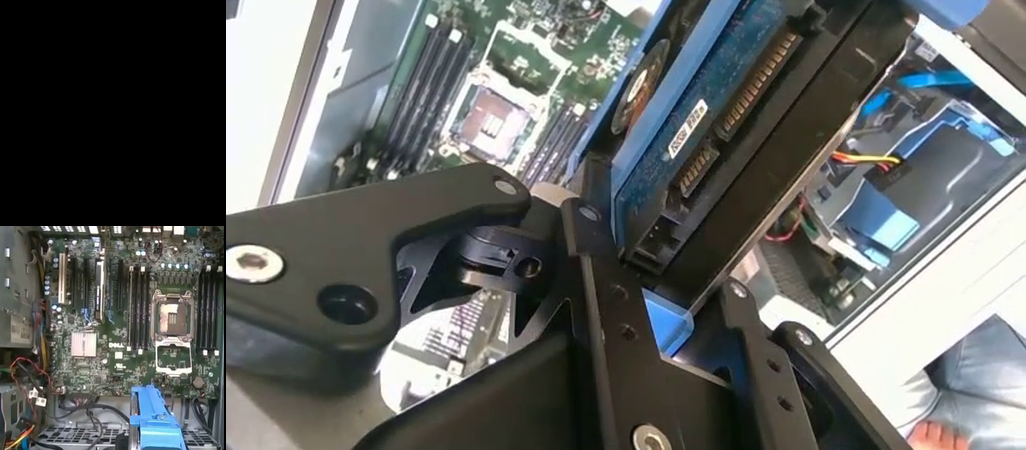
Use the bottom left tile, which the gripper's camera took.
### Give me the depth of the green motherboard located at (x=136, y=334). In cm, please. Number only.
45.4

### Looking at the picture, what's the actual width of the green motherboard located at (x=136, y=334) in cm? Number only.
31.3

